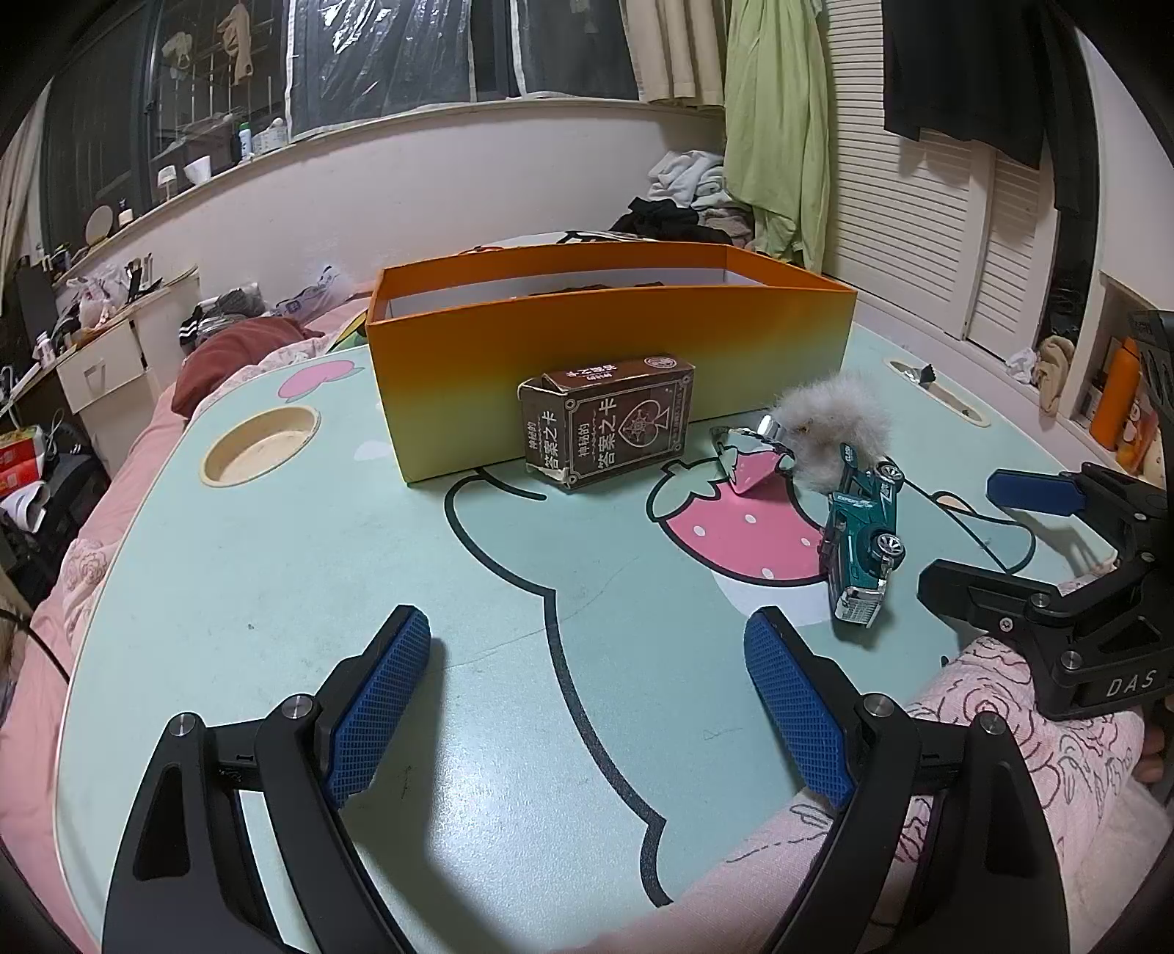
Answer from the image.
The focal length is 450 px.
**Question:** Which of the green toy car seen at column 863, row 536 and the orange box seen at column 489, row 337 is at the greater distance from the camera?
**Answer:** the orange box

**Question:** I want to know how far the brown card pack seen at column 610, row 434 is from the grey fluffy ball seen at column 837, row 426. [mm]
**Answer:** 83 mm

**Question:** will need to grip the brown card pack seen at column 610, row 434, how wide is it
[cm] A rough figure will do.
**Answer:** 4 cm

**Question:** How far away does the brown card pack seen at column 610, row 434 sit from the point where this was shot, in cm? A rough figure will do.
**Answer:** 16 cm

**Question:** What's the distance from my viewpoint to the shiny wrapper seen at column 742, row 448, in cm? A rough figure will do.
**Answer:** 16 cm

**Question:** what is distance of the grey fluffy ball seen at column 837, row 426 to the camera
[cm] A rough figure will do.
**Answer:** 14 cm

